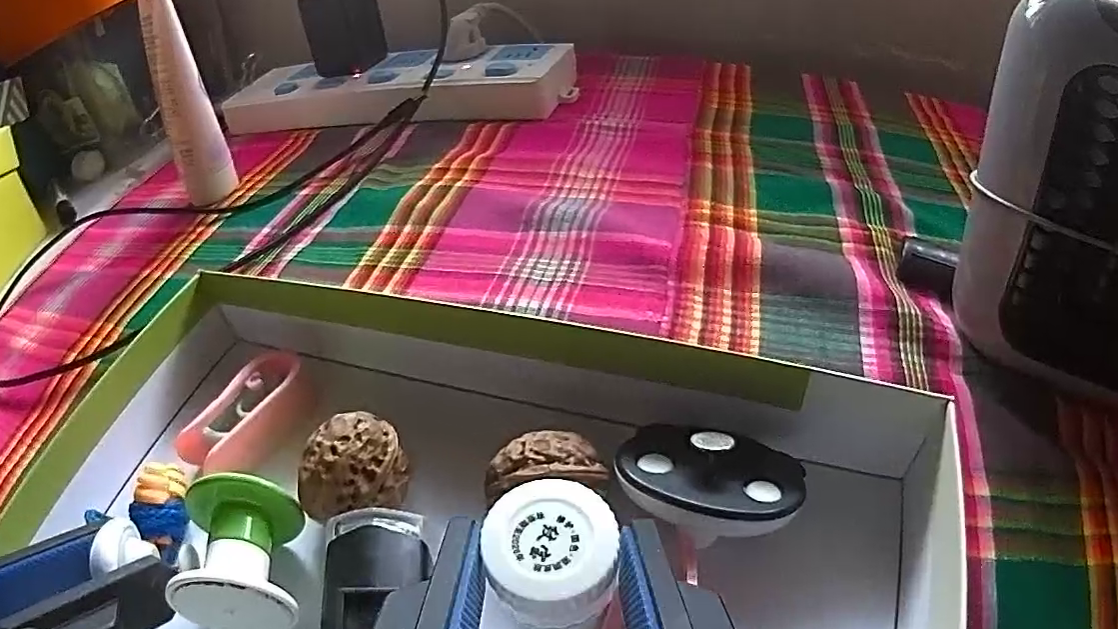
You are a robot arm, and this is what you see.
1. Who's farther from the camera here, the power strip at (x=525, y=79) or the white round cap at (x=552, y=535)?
power strip
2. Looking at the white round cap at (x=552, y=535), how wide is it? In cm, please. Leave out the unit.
2.5
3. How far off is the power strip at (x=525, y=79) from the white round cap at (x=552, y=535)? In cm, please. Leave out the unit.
28.4
